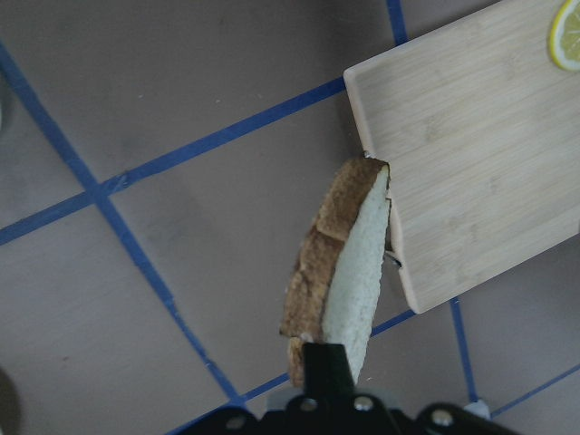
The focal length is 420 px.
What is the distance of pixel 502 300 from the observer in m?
0.444

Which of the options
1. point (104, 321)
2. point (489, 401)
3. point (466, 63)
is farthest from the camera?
point (489, 401)

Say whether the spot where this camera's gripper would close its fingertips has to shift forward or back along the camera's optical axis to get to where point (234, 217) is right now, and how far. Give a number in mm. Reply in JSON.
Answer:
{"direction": "forward", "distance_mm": 157}

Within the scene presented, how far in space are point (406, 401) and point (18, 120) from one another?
451mm

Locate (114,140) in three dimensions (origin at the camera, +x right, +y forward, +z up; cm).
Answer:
(-11.4, 27.1, 4.9)

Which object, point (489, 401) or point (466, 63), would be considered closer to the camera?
point (466, 63)

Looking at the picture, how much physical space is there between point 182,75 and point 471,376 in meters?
0.448

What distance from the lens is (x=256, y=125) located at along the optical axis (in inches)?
11.51

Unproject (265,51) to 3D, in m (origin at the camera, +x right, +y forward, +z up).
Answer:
(-0.017, 0.273, 0.108)

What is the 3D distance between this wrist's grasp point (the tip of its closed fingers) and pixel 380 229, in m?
0.066

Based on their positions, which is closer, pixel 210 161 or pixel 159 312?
pixel 210 161

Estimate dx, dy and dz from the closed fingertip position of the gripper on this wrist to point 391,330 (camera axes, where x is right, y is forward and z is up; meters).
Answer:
(0.086, 0.256, -0.054)

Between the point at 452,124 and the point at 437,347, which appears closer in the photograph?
the point at 452,124

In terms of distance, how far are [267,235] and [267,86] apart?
0.113 m

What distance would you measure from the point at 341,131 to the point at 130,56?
0.493 ft

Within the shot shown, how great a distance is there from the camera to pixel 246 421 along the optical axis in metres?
0.105

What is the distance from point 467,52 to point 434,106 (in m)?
0.042

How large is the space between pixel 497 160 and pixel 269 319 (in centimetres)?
23.2

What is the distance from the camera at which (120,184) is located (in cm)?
28.4

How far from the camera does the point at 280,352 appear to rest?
38.9cm

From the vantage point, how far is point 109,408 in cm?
36.1

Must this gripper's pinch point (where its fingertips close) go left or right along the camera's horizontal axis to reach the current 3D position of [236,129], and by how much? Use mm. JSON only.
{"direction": "left", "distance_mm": 50}

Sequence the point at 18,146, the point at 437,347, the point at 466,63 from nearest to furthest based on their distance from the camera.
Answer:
the point at 18,146 < the point at 466,63 < the point at 437,347

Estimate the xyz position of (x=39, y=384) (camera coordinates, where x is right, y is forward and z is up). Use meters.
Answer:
(-0.200, 0.332, -0.132)

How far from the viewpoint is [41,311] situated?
306 mm

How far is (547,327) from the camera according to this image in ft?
1.600

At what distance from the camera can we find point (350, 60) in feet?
0.955
